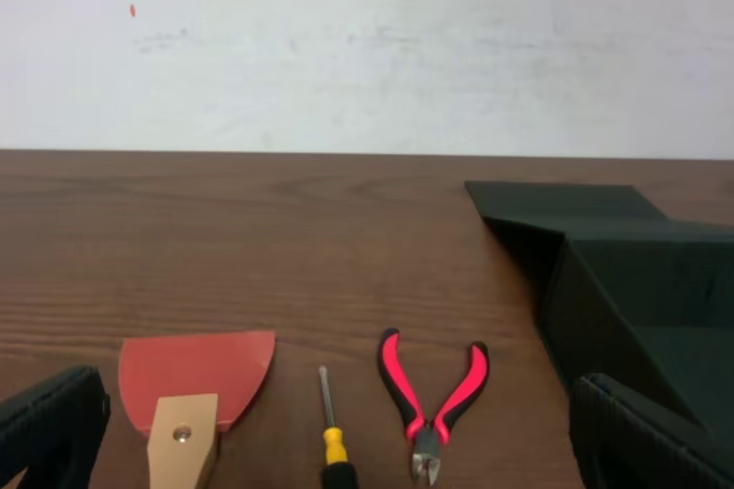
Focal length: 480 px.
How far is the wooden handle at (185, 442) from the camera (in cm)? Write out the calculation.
Actual size ≈ 3.4 cm
Edges: (149, 442), (215, 442)
Apparent size = 215 - 149 = 66 px
Distance from the camera = focal length × actual size / apparent size = 480 × 3.4 / 66 = 24.7 cm
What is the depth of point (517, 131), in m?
0.652
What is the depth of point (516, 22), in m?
0.593
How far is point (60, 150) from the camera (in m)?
0.632
